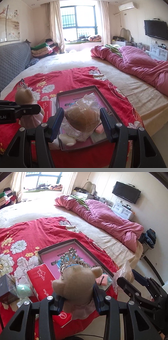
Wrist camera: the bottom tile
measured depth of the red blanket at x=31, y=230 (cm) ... 43
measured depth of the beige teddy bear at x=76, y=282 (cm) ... 7
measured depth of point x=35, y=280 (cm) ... 17
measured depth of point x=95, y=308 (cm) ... 10
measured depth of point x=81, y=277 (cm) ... 8
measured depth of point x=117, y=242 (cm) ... 66
